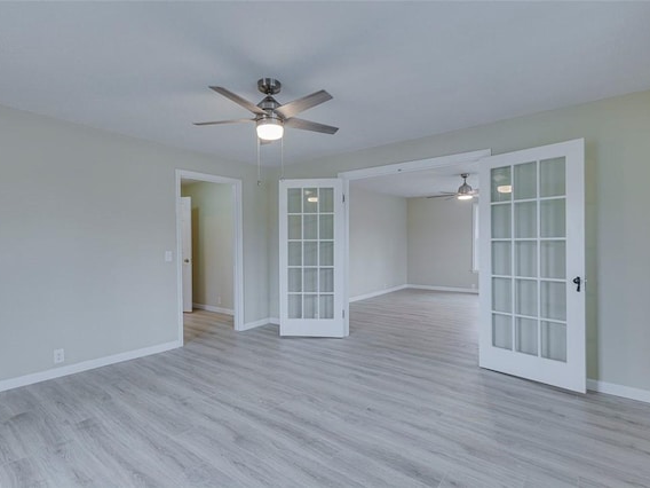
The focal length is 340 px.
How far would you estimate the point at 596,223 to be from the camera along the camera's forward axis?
308cm

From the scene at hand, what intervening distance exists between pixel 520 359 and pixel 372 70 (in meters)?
2.93

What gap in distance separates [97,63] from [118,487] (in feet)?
8.64

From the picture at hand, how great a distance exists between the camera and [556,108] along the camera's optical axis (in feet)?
10.7

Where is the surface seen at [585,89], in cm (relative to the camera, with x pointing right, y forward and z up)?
(212, 288, 126)

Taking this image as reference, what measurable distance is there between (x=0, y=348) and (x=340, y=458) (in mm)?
3091

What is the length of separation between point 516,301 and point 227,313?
471cm

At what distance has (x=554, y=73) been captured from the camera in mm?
2598

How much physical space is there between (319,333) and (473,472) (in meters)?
2.92

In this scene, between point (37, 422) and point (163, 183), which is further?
point (163, 183)

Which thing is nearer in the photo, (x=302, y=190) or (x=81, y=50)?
(x=81, y=50)

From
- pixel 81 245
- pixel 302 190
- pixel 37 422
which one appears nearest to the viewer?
pixel 37 422

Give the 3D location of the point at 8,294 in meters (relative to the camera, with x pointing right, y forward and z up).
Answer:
(-2.83, 2.94, -0.46)

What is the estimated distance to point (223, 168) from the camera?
15.9 feet

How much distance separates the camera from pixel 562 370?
3.05 m

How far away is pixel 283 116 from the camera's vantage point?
2527 mm

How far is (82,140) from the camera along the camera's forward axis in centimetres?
343

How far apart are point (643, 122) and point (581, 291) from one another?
147cm

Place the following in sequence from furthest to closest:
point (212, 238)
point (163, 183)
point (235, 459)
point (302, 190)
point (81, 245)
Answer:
point (212, 238)
point (302, 190)
point (163, 183)
point (81, 245)
point (235, 459)

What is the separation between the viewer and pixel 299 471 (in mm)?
1965

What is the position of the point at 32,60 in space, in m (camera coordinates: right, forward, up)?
(-1.96, 2.22, 1.23)

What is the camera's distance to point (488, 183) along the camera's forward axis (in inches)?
139
